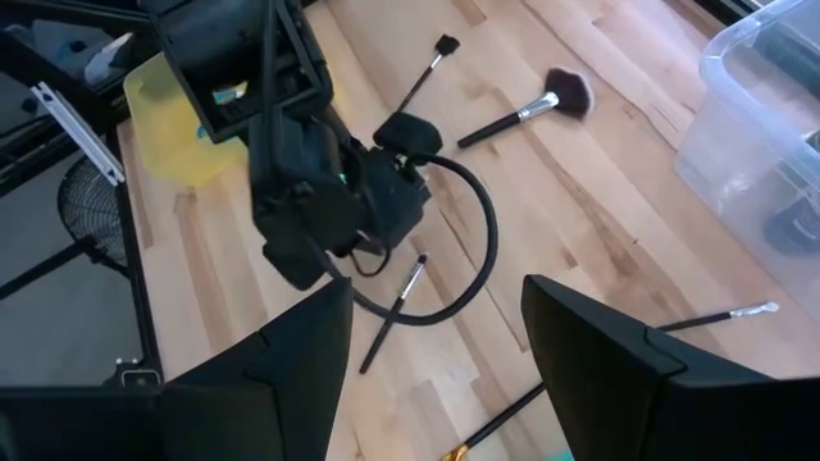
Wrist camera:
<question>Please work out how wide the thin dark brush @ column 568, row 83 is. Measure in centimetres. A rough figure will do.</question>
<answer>6 cm</answer>
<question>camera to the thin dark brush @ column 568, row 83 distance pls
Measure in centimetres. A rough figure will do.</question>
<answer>45 cm</answer>
